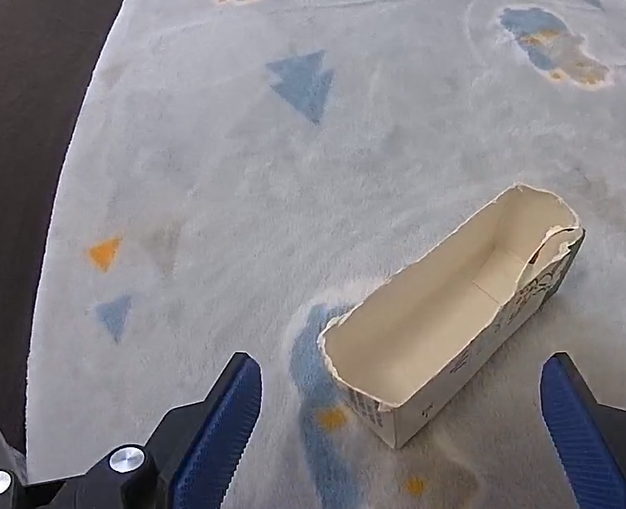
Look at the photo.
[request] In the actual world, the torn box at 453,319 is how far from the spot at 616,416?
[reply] 4.6cm
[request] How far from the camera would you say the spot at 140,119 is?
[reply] 22.4cm
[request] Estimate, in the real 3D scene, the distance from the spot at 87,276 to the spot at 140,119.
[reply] 8.8cm
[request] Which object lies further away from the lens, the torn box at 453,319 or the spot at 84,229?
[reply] the spot at 84,229
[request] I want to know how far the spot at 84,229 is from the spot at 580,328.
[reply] 19.6cm
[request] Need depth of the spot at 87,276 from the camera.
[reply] 17.7cm
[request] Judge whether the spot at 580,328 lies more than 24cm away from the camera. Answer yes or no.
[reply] no
